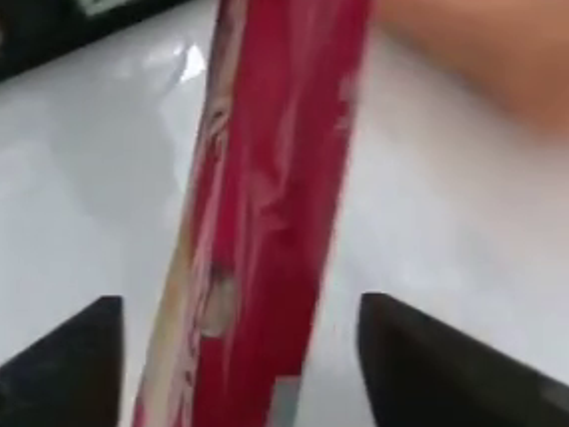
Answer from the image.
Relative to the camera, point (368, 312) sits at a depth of 11 cm.
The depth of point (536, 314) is 21 cm.
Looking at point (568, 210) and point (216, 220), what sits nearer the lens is point (216, 220).
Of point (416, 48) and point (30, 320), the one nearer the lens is point (30, 320).
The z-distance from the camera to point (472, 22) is 25 cm.
